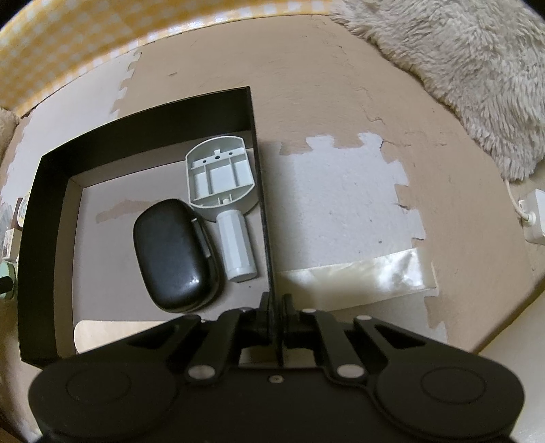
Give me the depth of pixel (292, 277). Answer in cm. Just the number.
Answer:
17.4
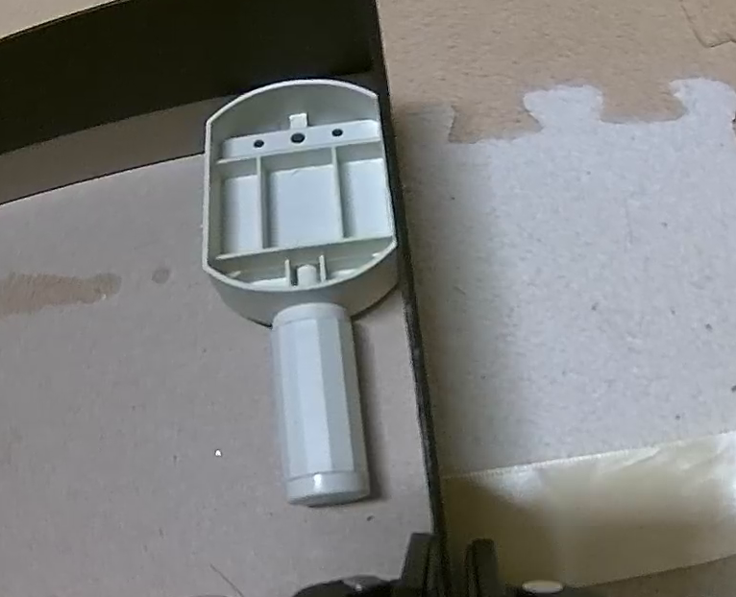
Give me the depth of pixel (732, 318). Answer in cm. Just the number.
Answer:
17.9
